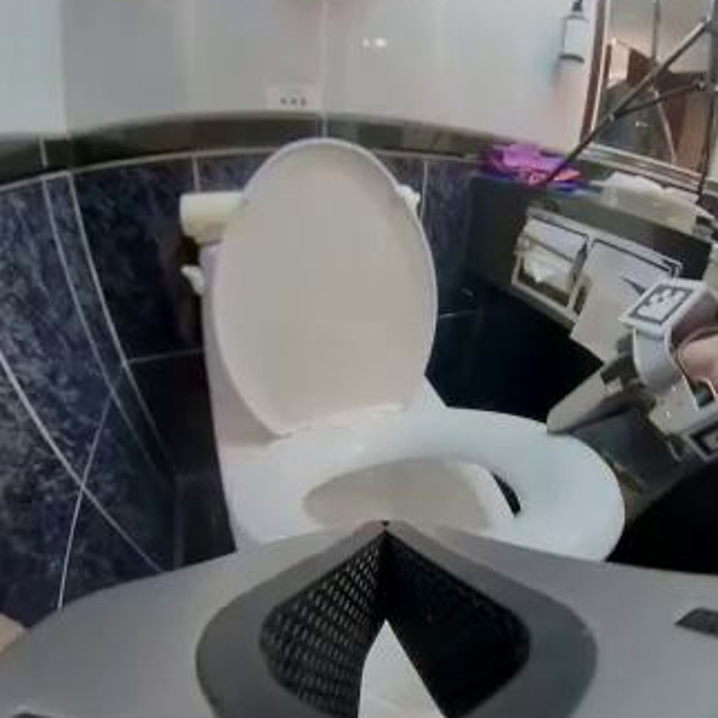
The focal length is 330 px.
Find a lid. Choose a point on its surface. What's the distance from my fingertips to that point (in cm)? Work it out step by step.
Where the fingertips would meet: pixel (404, 506), depth: about 11.0 cm
Lid: pixel (325, 276), depth: about 49.2 cm
Forward = object depth - fingertip depth = 49.2 - 11.0 = 38.2 cm
Right of the fingertips: about -9.2 cm
Down from the fingertips: about -16.7 cm
Straight-line distance = sqrt(forward^2 + right^2 + down^2) = sqrt(38.2^2 + (-9.2)^2 + (-16.7)^2) = 42.7 cm
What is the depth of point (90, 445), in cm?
42.8
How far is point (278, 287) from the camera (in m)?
0.470
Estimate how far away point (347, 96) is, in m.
0.540
